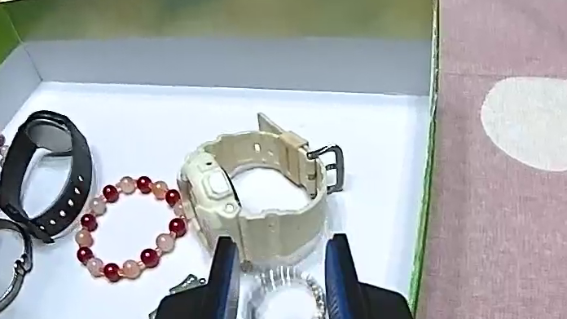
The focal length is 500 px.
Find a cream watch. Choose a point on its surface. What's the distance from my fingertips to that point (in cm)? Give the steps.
Where the fingertips would meet: pixel (290, 261), depth: about 12.9 cm
Cream watch: pixel (267, 236), depth: about 18.7 cm
Forward = object depth - fingertip depth = 18.7 - 12.9 = 5.8 cm
Right of the fingertips: about -0.8 cm
Down from the fingertips: about 0.6 cm
Distance = sqrt(forward^2 + right^2 + down^2) = sqrt(5.8^2 + (-0.8)^2 + 0.6^2) = 5.9 cm
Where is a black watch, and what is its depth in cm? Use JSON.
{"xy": [46, 129], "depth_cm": 26.1}
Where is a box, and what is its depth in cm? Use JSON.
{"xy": [154, 70], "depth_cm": 29.9}
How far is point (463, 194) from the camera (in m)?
0.216
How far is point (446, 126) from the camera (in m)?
0.248
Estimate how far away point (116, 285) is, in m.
0.208
